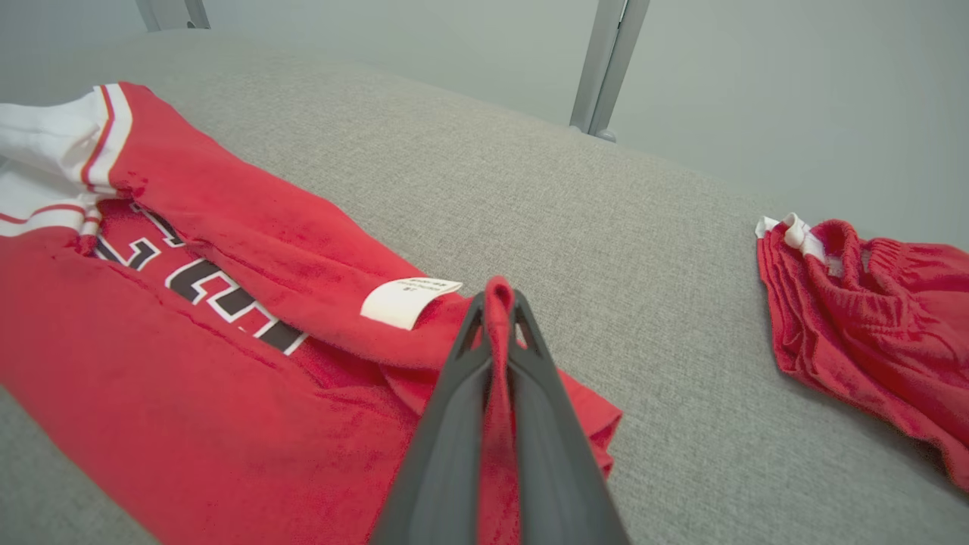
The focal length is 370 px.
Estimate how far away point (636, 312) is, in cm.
19.8
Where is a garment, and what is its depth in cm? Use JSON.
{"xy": [230, 406], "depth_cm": 13.8}
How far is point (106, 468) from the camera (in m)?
0.128
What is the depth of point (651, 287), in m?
0.211
